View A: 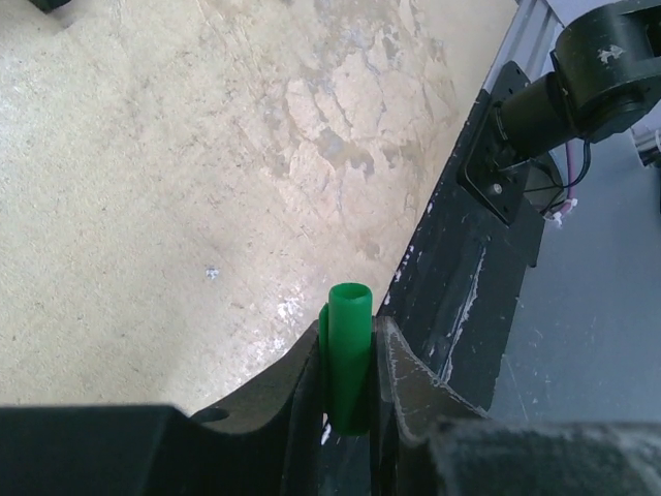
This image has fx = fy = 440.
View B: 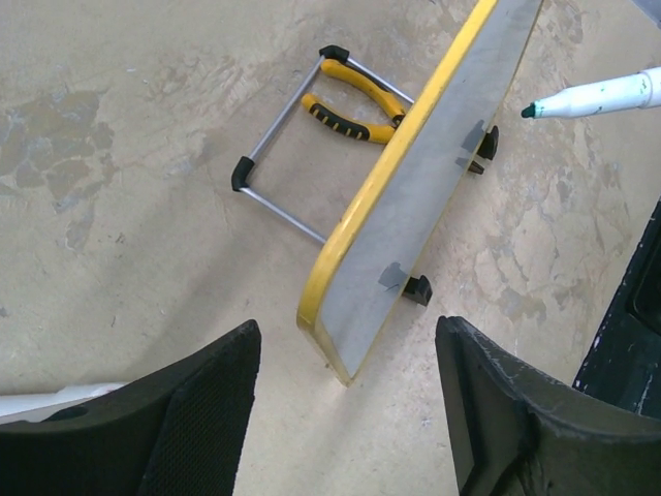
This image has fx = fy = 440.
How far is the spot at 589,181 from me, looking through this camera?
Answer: 40.8cm
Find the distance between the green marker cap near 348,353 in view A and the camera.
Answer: 11.7cm
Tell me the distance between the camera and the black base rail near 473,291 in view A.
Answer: 33.0cm
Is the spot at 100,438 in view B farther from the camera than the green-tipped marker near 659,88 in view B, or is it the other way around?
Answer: the green-tipped marker near 659,88 in view B
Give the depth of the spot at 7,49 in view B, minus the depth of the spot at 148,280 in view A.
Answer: 11.2cm
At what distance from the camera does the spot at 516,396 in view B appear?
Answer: 8.0cm
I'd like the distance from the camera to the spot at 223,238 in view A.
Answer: 24.4cm
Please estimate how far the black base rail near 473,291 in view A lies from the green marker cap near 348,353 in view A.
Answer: 23.8cm
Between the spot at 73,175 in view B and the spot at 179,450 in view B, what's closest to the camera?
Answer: the spot at 179,450 in view B
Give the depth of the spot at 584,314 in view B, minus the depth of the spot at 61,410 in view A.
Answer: 33.7cm
